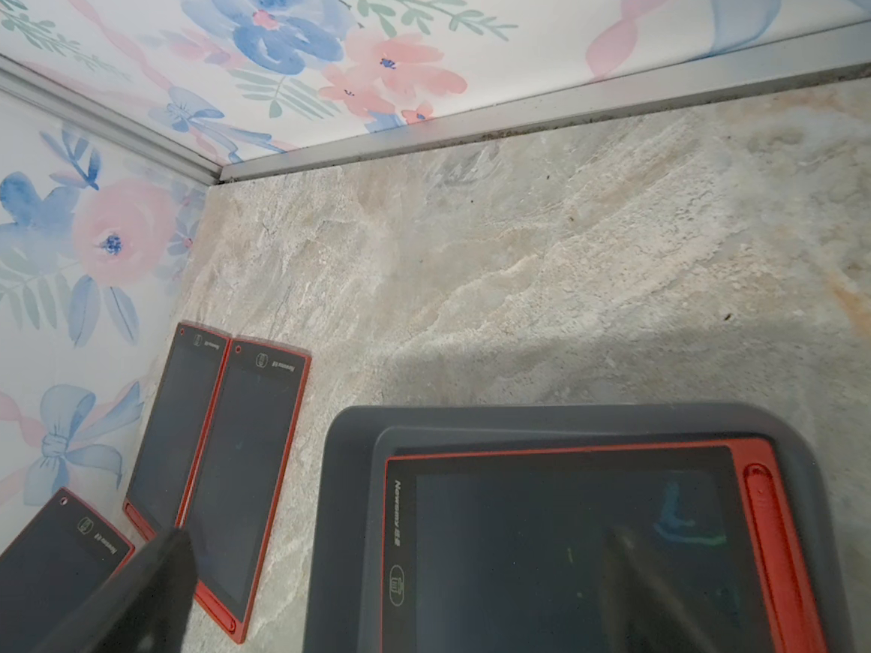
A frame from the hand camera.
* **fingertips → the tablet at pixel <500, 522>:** 8.4 inches
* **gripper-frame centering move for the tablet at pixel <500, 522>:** 2.1 inches right; 6.3 inches down
